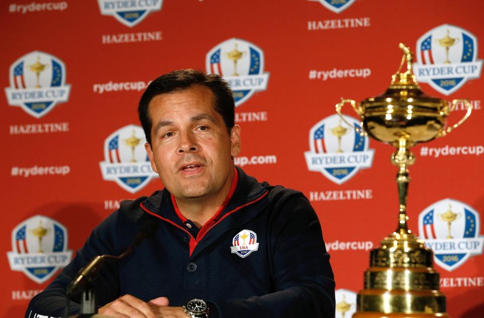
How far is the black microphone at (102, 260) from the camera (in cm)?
440.0
